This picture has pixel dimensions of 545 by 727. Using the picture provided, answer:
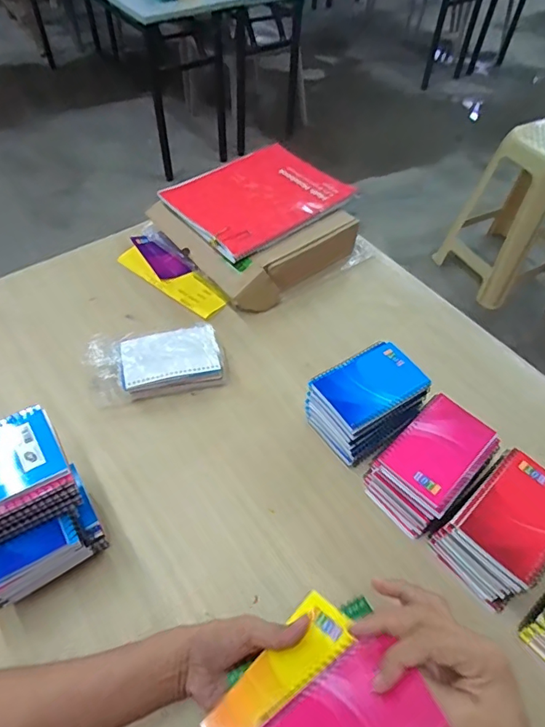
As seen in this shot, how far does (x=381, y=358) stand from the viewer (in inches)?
25.61

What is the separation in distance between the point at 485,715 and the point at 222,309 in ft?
2.074

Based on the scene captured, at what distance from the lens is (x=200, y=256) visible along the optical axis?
83.3 cm

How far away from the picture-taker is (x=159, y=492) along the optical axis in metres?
0.638

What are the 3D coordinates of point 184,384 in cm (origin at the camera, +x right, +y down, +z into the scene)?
(-12.5, 3.0, 70.0)

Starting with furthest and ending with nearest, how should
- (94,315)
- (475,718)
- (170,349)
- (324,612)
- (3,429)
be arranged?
1. (94,315)
2. (170,349)
3. (3,429)
4. (324,612)
5. (475,718)

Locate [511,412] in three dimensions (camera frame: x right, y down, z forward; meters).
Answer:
(0.342, 0.070, 0.705)

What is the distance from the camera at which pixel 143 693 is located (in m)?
0.387

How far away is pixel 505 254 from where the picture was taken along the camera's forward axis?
211.3 cm

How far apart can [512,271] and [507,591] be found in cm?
190.3

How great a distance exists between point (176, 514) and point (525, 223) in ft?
6.408

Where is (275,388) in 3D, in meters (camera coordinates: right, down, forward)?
(0.004, 0.036, 0.716)

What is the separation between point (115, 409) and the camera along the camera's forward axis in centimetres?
69.1

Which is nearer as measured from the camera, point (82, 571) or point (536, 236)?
point (82, 571)

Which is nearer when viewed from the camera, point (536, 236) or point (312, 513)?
point (312, 513)

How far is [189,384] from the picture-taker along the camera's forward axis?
0.708 meters

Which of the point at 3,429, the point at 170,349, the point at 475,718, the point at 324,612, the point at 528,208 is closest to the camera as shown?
the point at 475,718

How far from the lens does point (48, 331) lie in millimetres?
783

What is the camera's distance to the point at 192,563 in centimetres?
58.0

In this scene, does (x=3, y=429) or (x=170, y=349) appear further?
(x=170, y=349)

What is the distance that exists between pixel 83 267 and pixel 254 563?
1.860 ft

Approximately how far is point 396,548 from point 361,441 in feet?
0.430

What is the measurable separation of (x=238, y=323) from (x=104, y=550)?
38.6cm
